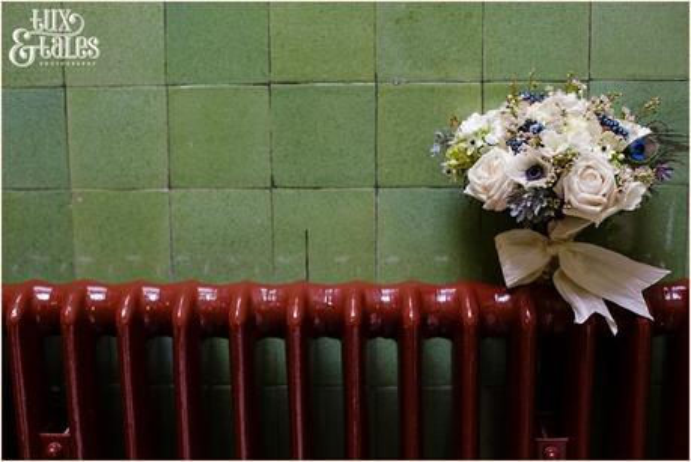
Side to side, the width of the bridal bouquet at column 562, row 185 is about 34 cm.
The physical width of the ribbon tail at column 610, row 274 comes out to 6 cm.
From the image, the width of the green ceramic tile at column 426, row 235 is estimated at 15 cm.
